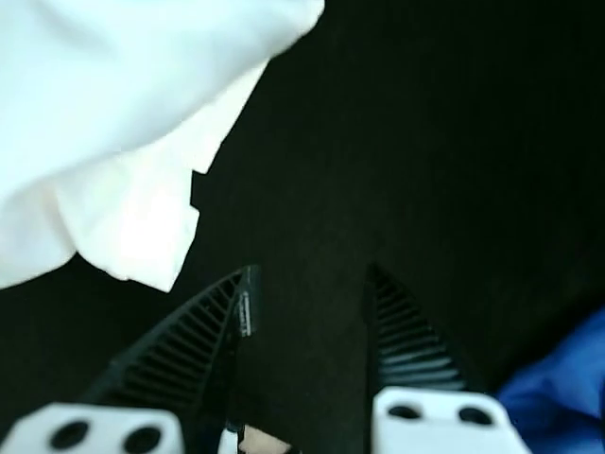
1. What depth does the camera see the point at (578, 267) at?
roughly 20.4 cm
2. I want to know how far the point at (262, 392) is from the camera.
roughly 24.2 cm
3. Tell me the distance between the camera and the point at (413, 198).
roughly 20.4 cm
